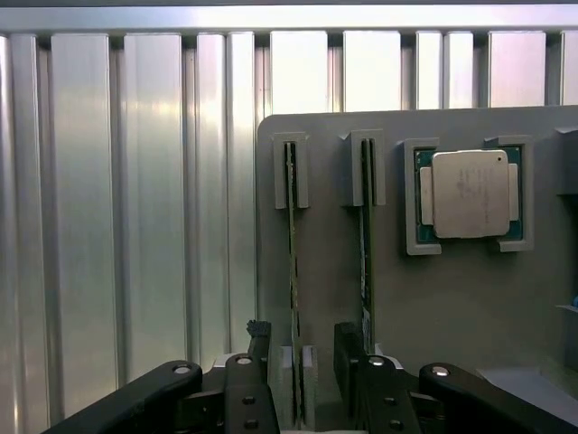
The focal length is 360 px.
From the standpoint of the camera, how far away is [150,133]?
195 mm

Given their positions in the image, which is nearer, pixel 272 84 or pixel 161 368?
pixel 161 368

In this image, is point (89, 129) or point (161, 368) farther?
point (89, 129)

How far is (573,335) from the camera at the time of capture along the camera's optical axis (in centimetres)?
18.5

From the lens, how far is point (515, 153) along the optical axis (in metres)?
0.18

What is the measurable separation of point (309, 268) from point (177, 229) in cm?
7.6

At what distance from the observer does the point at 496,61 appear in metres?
0.19

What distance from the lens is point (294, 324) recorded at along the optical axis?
0.17 m

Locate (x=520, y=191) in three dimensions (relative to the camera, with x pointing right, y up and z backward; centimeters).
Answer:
(11.7, 1.5, -17.8)

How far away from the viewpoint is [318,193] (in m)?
0.19

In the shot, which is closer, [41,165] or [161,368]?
[161,368]

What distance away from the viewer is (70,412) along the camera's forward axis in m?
0.20

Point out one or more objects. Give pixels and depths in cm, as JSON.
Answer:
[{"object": "ram", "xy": [293, 253], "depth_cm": 16.7}, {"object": "holder", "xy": [452, 308], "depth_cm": 19.1}]

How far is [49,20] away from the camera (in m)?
0.19

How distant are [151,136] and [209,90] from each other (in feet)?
0.13

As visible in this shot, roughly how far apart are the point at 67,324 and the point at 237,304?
3.81 inches

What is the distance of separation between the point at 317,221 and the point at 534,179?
11.8 centimetres

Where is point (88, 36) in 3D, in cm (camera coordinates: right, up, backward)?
(-10.9, 10.1, -19.2)
